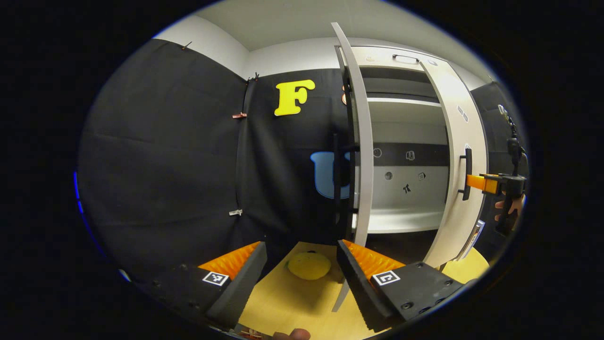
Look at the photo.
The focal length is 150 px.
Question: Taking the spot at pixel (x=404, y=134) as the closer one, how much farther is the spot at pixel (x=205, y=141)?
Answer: 4.4 inches

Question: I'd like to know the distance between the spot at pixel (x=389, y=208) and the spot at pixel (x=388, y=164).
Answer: 8.8 inches

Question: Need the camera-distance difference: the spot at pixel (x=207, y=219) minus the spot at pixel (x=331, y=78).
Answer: -9.3 inches

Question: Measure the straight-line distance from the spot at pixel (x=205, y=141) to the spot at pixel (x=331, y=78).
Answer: 37.1 inches

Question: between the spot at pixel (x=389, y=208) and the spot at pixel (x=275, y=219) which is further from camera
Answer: the spot at pixel (x=275, y=219)

